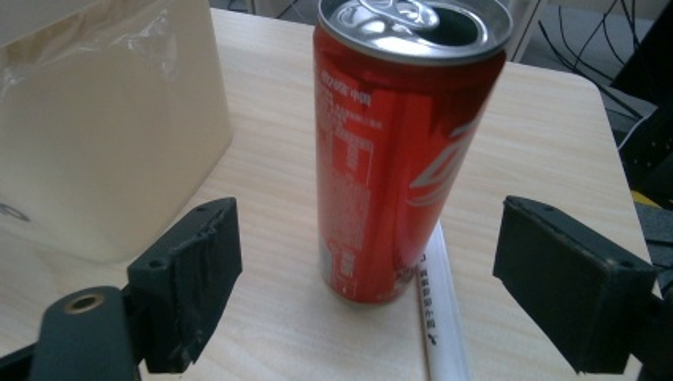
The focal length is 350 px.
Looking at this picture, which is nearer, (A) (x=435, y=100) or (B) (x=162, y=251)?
(B) (x=162, y=251)

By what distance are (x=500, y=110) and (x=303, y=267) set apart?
23.2 cm

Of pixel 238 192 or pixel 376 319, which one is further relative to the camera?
pixel 238 192

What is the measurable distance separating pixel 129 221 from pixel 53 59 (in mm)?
95

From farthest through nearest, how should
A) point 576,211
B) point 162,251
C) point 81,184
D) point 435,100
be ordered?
point 576,211 → point 81,184 → point 435,100 → point 162,251

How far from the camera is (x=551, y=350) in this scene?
182mm

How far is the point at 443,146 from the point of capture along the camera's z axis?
0.341ft

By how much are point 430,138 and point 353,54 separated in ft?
0.107

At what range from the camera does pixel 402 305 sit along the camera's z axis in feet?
0.640

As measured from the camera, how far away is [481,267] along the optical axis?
211 millimetres

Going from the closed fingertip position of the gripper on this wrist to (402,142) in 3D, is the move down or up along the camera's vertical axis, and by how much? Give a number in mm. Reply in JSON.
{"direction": "up", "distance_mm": 21}

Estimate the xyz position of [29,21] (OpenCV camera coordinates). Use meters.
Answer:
(-0.099, -0.055, 0.111)

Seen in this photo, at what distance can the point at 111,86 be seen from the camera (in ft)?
0.487

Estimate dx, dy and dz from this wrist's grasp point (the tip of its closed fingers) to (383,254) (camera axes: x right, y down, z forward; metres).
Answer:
(0.012, 0.021, 0.038)

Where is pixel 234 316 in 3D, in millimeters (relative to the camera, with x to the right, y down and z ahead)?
(-56, 69, 188)

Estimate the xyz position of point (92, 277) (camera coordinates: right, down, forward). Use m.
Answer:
(-0.141, 0.050, 0.199)

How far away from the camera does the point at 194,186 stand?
9.31 inches

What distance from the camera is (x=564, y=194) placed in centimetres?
25.1

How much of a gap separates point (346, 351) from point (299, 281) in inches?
1.85

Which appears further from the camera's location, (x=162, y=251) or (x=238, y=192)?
(x=238, y=192)

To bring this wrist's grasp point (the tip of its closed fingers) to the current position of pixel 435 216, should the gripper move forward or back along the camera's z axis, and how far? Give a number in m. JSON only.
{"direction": "forward", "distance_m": 0.030}

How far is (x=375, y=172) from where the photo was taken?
112 mm

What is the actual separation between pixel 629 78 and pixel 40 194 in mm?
1680

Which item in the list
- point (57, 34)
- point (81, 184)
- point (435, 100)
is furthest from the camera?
point (81, 184)

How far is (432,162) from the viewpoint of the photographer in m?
0.108

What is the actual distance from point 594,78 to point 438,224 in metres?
1.823

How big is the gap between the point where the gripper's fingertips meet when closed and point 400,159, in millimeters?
21
